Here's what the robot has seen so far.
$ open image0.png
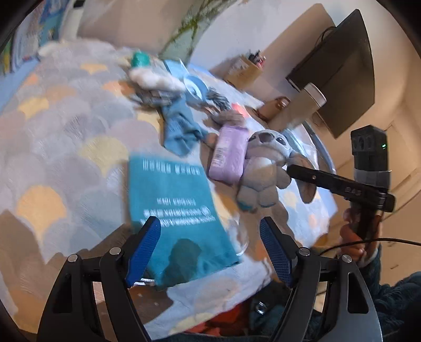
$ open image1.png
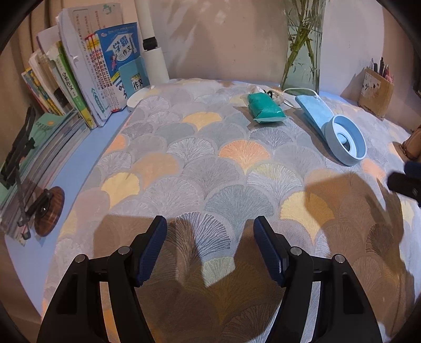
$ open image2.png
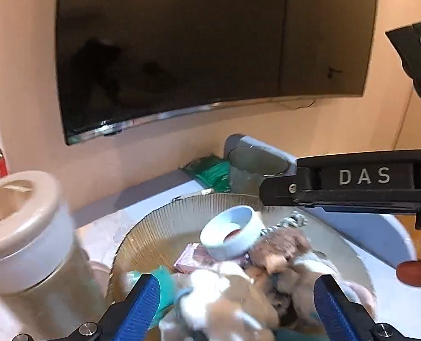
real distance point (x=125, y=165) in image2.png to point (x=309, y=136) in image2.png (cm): 66.2
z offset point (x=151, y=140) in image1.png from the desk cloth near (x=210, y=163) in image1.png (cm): 3.6
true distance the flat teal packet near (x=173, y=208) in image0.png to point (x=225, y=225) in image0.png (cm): 6.6
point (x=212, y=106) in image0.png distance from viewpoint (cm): 30.4
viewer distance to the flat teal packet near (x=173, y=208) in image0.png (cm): 14.7
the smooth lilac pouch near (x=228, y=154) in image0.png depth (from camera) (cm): 21.0
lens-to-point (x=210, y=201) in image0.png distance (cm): 17.7
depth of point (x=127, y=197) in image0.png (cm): 13.4
